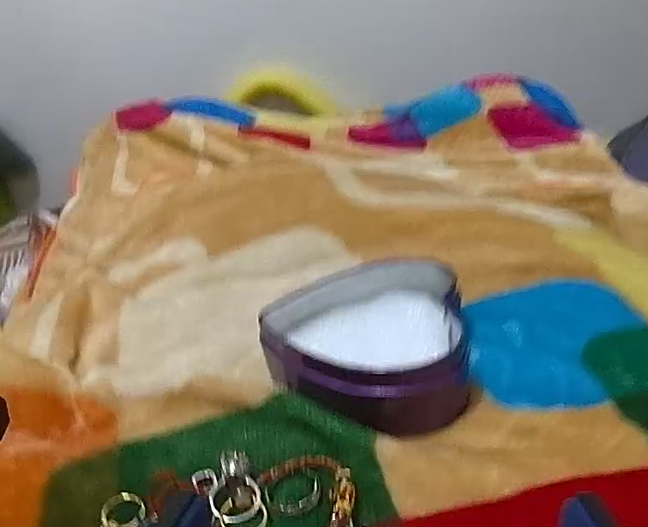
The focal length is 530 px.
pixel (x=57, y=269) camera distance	63.9 centimeters
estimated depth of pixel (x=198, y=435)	23.7 centimeters
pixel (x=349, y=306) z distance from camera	27.3 centimeters
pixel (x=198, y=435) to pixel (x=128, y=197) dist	51.0 centimeters
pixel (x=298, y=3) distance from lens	135.7 centimeters
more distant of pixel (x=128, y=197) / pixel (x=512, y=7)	pixel (x=512, y=7)
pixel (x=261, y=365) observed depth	27.6 centimeters
